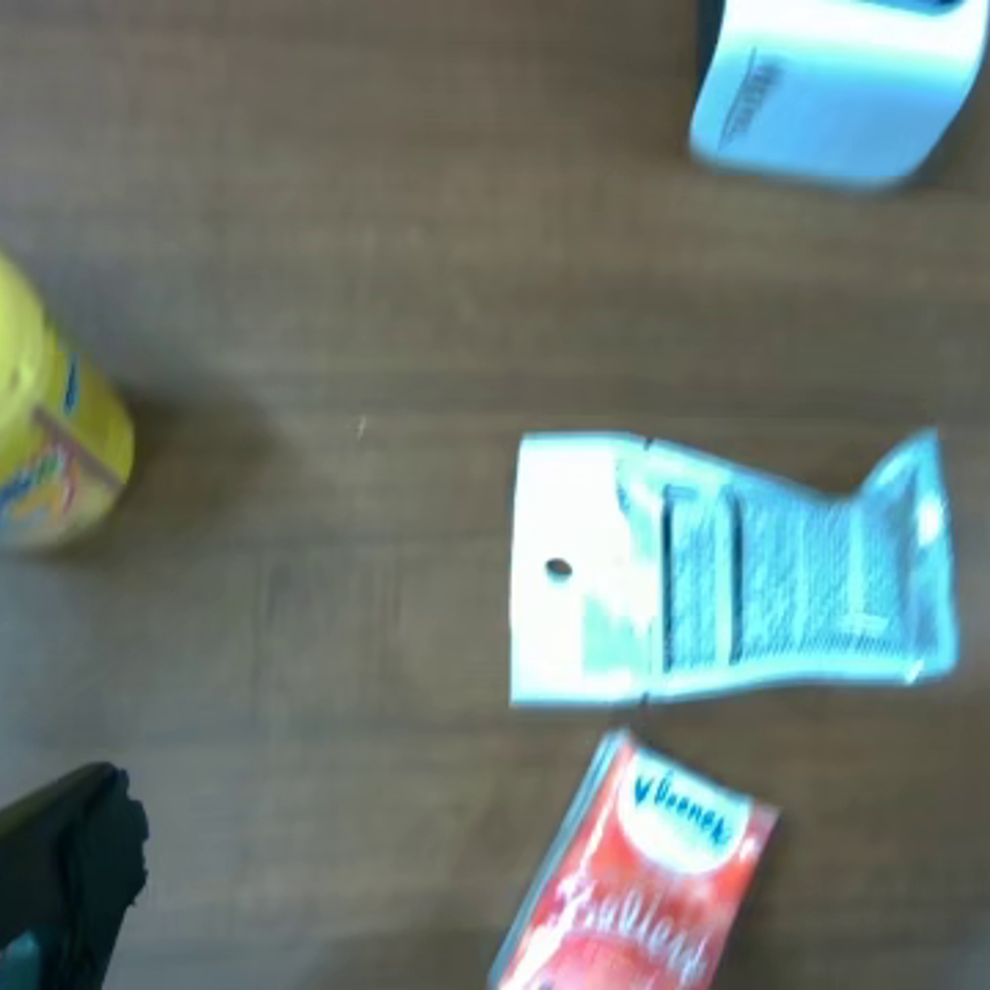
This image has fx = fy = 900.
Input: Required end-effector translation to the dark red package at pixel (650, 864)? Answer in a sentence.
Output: To touch the dark red package at pixel (650, 864), the robot must shift its gripper 1.7 cm right, 11.3 cm down and 9.3 cm forward.
